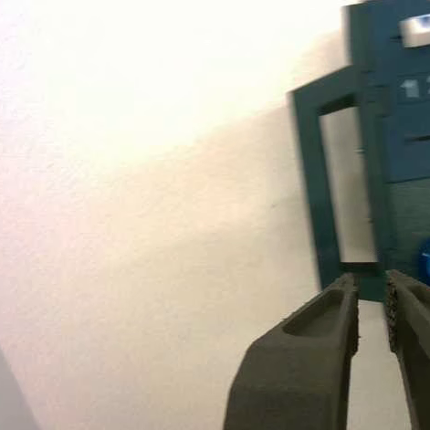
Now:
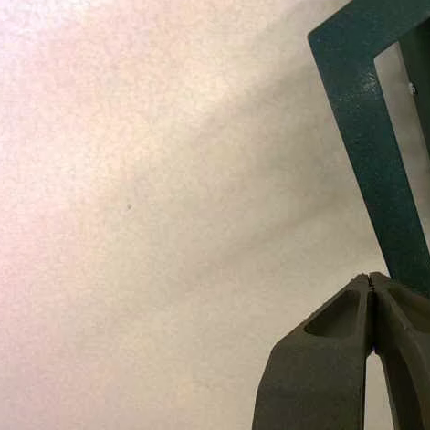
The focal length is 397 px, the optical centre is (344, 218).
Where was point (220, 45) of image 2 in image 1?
hidden
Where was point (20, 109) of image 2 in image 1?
[248, 133]
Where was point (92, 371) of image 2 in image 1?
[216, 323]
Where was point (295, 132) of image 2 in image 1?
hidden
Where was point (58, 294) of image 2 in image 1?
[219, 255]
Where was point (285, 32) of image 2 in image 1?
hidden
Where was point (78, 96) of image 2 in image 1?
[282, 130]
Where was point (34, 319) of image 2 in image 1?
[196, 272]
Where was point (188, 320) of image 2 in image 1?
[297, 295]
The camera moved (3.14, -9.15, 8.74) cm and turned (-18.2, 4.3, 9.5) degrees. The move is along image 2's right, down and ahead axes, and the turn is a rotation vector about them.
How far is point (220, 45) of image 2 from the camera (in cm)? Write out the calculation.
Same point in image 1: hidden, so can't triangulate
Depth by eye ≈ 17.1 cm
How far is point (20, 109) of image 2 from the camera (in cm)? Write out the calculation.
Same point in image 1: (248, 133)
Lens distortion: too large to triangulate
Depth by eye ≈ 17.3 cm
